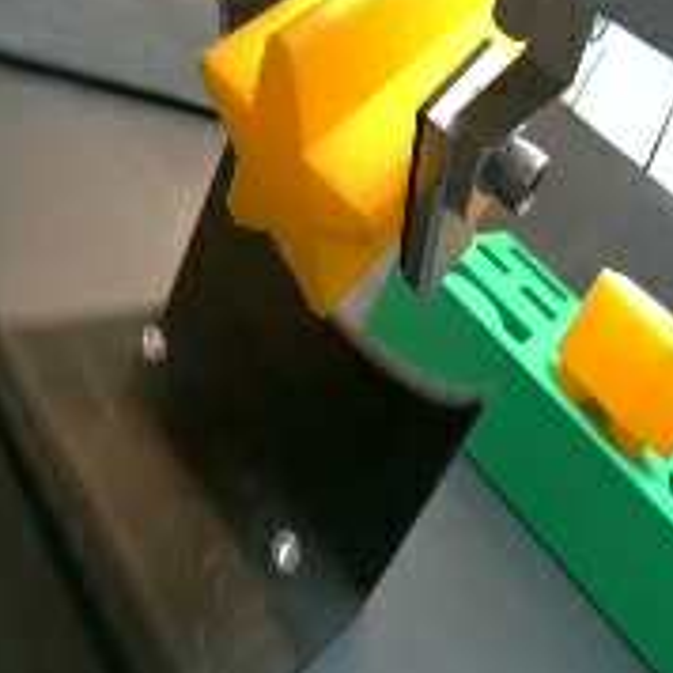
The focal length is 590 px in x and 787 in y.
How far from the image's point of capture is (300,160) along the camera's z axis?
0.114 meters

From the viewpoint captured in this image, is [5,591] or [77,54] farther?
[77,54]

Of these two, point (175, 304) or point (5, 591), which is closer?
point (5, 591)

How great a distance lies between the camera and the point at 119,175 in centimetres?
30.8

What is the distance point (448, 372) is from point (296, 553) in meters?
0.161

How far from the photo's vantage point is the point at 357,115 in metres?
0.121

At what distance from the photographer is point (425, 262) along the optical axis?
111mm

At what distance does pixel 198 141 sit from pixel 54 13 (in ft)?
0.351

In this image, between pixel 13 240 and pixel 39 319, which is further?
pixel 13 240

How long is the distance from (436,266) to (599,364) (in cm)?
21.8

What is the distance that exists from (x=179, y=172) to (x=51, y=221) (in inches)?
4.50

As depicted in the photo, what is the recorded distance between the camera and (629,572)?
0.958 feet

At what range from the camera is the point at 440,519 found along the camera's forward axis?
272 millimetres

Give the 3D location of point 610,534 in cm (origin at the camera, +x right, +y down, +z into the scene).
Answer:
(13.2, 7.1, 29.4)

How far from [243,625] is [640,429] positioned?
0.214 m

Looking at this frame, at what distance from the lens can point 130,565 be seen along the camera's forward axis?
160mm

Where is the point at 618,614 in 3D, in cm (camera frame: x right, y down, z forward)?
(13.6, 10.0, 29.6)

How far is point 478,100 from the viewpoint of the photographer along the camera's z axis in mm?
95

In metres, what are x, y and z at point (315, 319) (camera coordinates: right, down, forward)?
(-0.007, -0.005, 0.205)

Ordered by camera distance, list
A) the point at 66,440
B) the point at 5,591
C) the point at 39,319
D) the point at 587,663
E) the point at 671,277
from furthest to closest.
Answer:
1. the point at 671,277
2. the point at 587,663
3. the point at 39,319
4. the point at 66,440
5. the point at 5,591

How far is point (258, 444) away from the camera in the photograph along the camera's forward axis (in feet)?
0.727

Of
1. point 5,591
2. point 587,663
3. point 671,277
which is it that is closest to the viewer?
point 5,591

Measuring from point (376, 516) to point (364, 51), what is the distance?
12.0 cm
